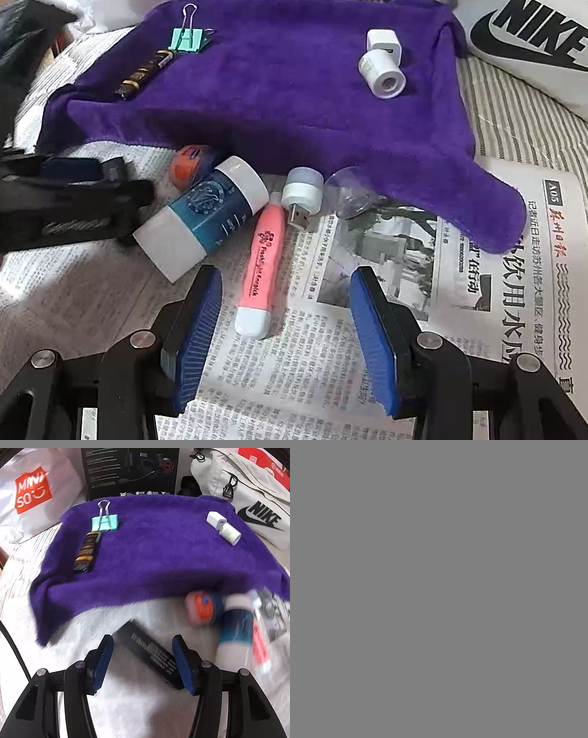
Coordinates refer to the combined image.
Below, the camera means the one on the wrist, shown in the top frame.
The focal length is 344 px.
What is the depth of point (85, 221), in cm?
13.4
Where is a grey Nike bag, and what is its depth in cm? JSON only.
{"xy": [559, 20], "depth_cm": 19.5}
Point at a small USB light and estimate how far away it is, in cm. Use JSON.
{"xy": [302, 196], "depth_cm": 19.3}
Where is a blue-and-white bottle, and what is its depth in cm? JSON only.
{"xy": [204, 218], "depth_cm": 17.6}
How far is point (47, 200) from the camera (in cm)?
12.0
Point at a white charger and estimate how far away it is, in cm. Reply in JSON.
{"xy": [384, 42], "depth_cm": 26.9}
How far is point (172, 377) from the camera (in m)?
0.068
